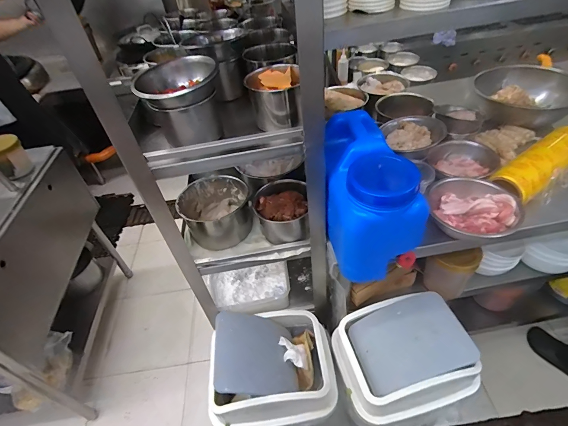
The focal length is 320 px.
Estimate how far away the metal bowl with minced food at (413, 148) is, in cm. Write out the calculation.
Endpoints: (382, 132), (447, 132)
Actual size ≈ 17.7 cm
Apparent size = 447 − 382 = 65 px
Distance = focal length × actual size / apparent size = 320 × 17.7 / 65 = 87.1 cm
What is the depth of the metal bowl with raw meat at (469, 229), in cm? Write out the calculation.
Endpoints: (430, 207), (523, 208)
Actual size ≈ 21.8 cm
Apparent size = √((523 − 430)² + (208 − 207)²) = 93 px
Distance = focal length × actual size / apparent size = 320 × 21.8 / 93 = 75.0 cm
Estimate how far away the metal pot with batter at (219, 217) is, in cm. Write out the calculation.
Endpoints: (177, 212), (252, 212)
Actual size ≈ 19.8 cm
Apparent size = 252 − 177 = 75 px
Distance = focal length × actual size / apparent size = 320 × 19.8 / 75 = 84.5 cm
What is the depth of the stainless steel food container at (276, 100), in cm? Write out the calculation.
Endpoints: (272, 65), (272, 131)
Actual size ≈ 12.6 cm
Apparent size = 131 − 65 = 66 px
Distance = focal length × actual size / apparent size = 320 × 12.6 / 66 = 61.1 cm
